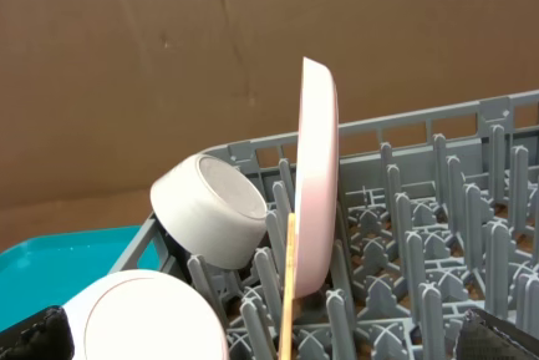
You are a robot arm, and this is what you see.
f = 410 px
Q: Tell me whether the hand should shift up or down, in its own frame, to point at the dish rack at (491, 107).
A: down
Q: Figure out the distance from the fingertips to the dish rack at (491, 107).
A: approx. 41.9cm
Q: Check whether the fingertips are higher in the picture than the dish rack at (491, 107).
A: no
